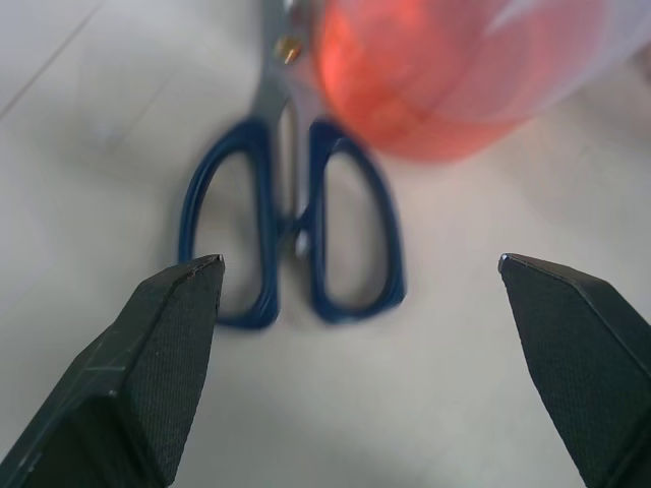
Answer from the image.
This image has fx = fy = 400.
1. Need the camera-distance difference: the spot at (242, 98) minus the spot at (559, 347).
8.1 centimetres
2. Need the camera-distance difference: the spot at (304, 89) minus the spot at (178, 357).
8.8 centimetres
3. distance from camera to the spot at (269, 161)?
15.3 centimetres
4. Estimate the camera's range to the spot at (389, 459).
14.2 centimetres
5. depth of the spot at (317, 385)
14.1 centimetres
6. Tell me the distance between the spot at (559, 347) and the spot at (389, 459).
9.0 centimetres
